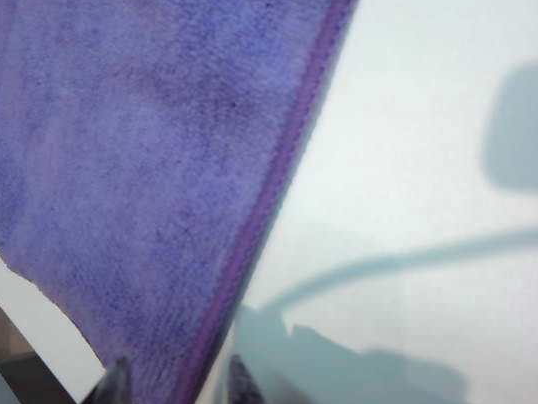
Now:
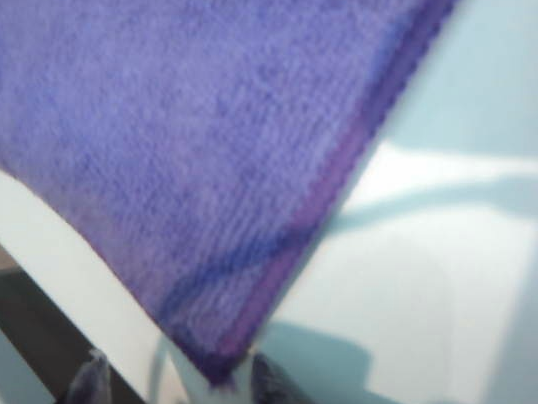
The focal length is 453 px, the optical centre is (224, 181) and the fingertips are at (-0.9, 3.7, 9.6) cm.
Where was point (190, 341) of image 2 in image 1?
out of view
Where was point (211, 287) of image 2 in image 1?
[154, 365]
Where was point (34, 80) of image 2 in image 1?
[46, 210]
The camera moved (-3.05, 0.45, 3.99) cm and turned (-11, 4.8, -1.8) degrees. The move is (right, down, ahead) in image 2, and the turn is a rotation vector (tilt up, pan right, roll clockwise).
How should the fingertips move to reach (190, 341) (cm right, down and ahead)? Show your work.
In image 1: out of view, so can't triangulate
Depth by eye: about 11.2 cm
Right of the camera = (x - centre x) * depth / focal length = (190 - 224) * 11.2 / 453 = -0.8 cm
Down from the camera = (y - centre y) * depth / focal length = (341 - 181) * 11.2 / 453 = 4.0 cm
From the fingertips = (right, down, depth) - fingertips = (-0.8, 4.0, 11.2) - (-0.9, 3.7, 9.6) = (0.1, 0.3, 1.6) cm
Would the fingertips close on that exact spot? maybe
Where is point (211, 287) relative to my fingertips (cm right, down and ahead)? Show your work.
In image 1: (154, 365)
Lens distortion: small
With the camera's turn undone = (154, 365) rotated by (11, -4.8, 1.8) degrees = (115, 269)
Parallax in x = 115 - 211 = -96 px
Pixels from centre = 115 - 224 = -109 px
Depth = (focal length * move right - pixels from centre * move ahead) / parallax = (453 * (-3.05) - (-109) * 3.99) / (-96) = (-1381.65 - (-434.91)) / (-96) = -946.74 / (-96) = 9.9 cm
Right of the camera = (x - centre x) * depth / focal length = (211 - 224) * 9.9 / 453 = -0.3 cm
Down from the camera = (y - centre y) * depth / focal length = (287 - 181) * 9.9 / 453 = 2.3 cm
From the fingertips = (right, down, depth) - fingertips = (-0.3, 2.3, 9.9) - (-0.9, 3.7, 9.6) = (0.6, -1.4, 0.3) cm
Would the fingertips close on that exact spot? maybe
